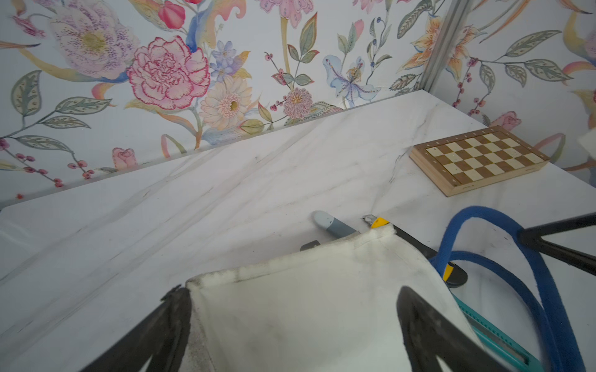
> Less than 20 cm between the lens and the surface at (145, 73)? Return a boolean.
false
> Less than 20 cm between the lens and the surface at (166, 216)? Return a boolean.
false
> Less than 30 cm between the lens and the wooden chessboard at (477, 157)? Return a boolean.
false
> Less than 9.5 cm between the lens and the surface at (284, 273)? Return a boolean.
false
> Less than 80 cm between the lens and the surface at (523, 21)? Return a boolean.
true
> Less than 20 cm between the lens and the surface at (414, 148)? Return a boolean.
false
